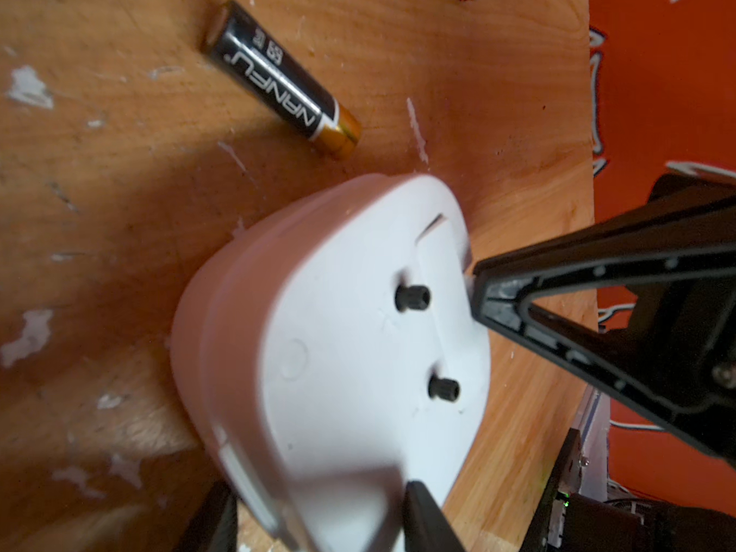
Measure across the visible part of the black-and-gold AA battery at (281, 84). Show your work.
True size ~ 1.3 cm
Opposite edges: (264, 102), (300, 65)
Size in pixels = sqrt((300 - 264)**2 + (102 - 65)**2) = 52 px
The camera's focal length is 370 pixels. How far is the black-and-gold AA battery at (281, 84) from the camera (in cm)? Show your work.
Distance = focal length * true size / size in pixels = 370 * 1.3 / 52 = 9.2 cm
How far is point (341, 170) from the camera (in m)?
0.13
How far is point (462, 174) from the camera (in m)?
0.20
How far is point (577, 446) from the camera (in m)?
0.39
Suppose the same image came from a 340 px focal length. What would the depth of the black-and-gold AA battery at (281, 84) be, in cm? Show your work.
Distance = focal length * true size / size in pixels = 340 * 1.3 / 52 = 8.5 cm
